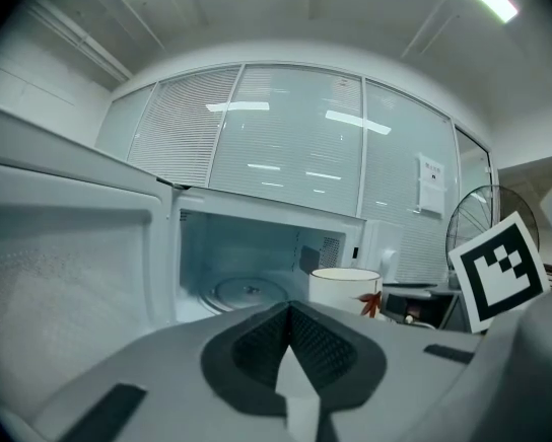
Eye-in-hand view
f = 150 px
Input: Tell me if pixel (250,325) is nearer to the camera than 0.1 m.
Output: yep
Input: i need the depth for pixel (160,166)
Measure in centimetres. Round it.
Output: Depth: 113 cm.
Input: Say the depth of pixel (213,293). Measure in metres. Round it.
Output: It's roughly 0.31 m from the lens.
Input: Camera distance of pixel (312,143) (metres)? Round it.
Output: Pixel (312,143) sits about 1.00 m away.
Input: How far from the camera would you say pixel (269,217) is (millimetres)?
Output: It's 229 mm away.
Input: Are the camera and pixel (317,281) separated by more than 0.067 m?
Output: yep
